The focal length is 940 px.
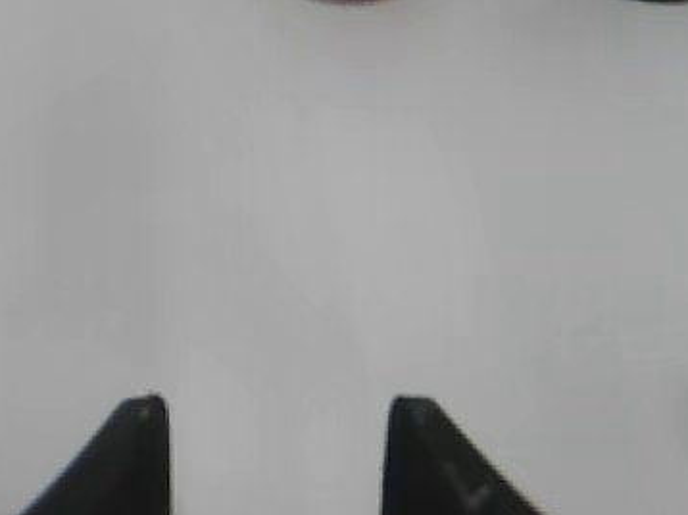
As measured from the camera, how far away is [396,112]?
393 millimetres

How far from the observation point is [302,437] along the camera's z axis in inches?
12.02

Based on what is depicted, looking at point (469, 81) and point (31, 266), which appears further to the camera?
point (469, 81)

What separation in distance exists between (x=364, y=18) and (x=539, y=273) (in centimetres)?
15.1

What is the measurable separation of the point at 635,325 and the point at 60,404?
0.196 m

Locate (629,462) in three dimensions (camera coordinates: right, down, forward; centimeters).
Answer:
(8.7, 6.3, 30.7)

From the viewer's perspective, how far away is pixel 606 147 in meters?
0.386

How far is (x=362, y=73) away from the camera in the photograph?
40.5 cm

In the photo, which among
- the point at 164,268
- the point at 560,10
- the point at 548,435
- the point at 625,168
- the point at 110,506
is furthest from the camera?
the point at 560,10

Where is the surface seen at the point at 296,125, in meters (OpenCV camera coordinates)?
(-0.019, -0.054, 0.385)

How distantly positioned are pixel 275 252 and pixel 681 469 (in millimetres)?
149

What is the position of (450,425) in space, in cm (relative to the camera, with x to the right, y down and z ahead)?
(1.2, 1.9, 10.7)

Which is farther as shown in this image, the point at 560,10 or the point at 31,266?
the point at 560,10

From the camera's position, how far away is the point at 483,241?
0.355 m

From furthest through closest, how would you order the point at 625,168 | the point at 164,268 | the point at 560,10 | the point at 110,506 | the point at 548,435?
the point at 560,10 > the point at 625,168 > the point at 164,268 > the point at 548,435 > the point at 110,506

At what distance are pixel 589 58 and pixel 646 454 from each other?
18.2 centimetres

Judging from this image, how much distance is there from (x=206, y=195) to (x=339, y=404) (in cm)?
10.1

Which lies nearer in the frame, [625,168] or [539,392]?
[539,392]

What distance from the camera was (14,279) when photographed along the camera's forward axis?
0.334 metres

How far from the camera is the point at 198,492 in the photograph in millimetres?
293

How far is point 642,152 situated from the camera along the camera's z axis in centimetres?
38.5

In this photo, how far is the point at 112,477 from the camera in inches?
3.69

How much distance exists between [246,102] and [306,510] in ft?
0.577
